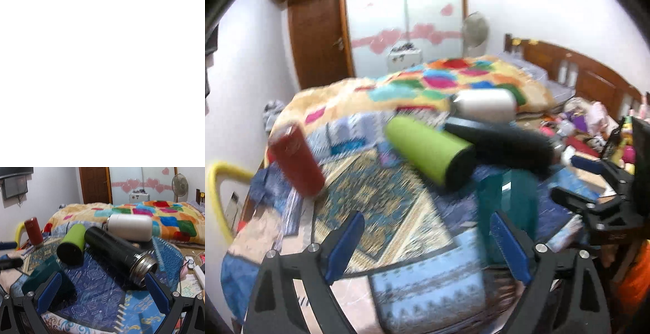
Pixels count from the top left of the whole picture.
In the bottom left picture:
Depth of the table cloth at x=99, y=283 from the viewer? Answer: ~18.6 cm
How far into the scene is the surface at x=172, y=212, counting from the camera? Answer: ~63.6 cm
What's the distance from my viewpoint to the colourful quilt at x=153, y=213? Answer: ~66.7 cm
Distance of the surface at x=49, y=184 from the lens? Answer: ~136.6 cm
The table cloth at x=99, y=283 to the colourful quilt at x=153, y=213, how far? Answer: ~72.6 cm
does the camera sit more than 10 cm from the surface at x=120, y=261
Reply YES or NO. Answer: YES
